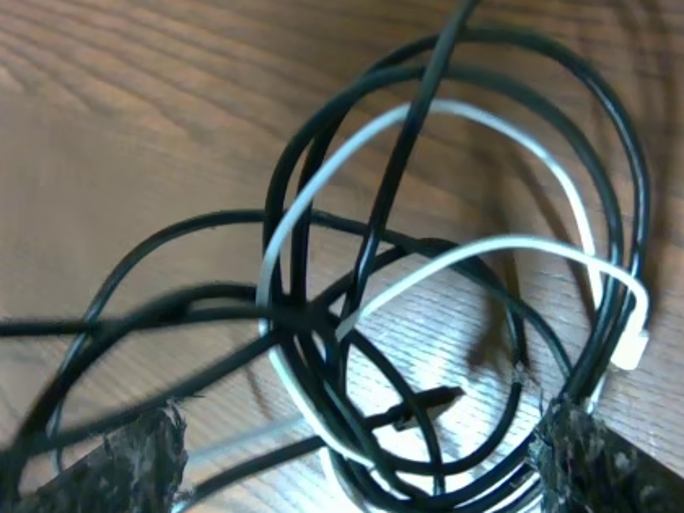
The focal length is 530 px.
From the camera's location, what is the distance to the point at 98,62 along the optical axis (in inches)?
12.70

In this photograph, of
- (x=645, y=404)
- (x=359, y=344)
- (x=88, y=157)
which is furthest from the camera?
(x=88, y=157)

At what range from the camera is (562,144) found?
0.654 feet

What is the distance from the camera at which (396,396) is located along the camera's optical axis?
242mm

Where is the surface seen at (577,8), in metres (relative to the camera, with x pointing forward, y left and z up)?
(0.194, -0.087, 0.091)

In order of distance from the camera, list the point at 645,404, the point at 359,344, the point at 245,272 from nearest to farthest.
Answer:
the point at 645,404 → the point at 359,344 → the point at 245,272

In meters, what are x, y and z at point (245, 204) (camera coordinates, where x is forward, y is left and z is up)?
(0.276, 0.050, 0.027)

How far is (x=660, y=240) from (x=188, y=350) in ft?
0.79

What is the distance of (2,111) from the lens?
376 mm

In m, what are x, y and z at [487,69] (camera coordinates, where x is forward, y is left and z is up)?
(0.211, -0.058, 0.074)

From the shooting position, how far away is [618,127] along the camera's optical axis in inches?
7.39

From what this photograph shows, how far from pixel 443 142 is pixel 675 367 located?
12.2 centimetres

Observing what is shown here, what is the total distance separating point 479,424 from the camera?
224 mm

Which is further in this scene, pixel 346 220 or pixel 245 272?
pixel 245 272

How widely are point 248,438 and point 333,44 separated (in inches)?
8.16

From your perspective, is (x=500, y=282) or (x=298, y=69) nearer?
(x=500, y=282)

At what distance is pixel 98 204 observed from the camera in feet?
1.09

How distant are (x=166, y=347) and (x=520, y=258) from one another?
0.689ft

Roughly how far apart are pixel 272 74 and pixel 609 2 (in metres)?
0.15

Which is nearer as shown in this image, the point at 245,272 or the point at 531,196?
the point at 531,196

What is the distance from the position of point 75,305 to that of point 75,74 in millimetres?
149

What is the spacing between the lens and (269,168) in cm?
26.6

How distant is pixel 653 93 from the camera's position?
184 mm
